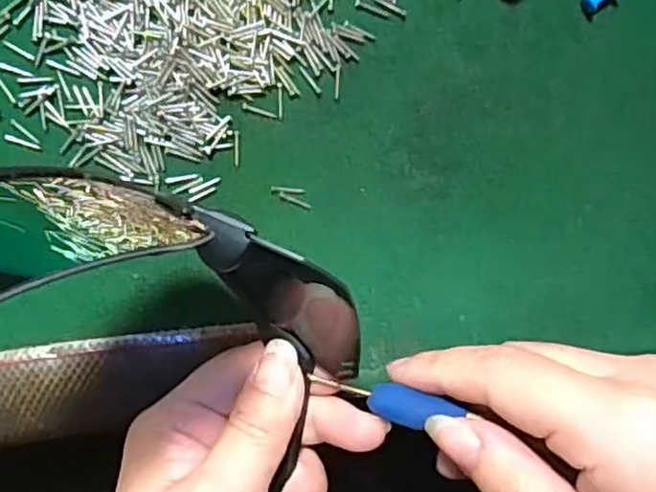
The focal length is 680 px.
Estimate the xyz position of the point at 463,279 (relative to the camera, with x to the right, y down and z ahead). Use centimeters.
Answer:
(5.0, 1.2, 25.5)

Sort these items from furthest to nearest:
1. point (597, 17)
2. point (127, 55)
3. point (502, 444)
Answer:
point (597, 17)
point (127, 55)
point (502, 444)

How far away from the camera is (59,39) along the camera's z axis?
22.3 cm

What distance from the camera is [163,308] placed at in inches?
9.53

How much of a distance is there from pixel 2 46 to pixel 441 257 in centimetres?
17.0

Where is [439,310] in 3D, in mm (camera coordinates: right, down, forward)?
(41, 24, 254)

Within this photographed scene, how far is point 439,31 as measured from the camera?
0.794 feet

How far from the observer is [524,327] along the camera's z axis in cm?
26.0

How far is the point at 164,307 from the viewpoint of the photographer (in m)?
0.24

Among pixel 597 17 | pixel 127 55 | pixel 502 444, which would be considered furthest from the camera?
pixel 597 17

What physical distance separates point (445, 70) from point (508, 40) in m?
0.03

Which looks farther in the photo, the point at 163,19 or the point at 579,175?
the point at 579,175

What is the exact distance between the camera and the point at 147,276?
0.783ft

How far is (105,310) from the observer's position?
239 millimetres

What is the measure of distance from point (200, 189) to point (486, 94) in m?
0.11

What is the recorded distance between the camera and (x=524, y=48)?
247 millimetres

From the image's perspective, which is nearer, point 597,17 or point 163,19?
point 163,19

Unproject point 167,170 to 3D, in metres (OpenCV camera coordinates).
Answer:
(-0.057, -0.026, 0.235)

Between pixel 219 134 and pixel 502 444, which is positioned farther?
pixel 219 134

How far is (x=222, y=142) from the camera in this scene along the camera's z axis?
0.24 meters

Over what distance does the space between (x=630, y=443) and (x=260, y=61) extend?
160mm

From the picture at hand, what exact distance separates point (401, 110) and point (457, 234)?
5.0 centimetres
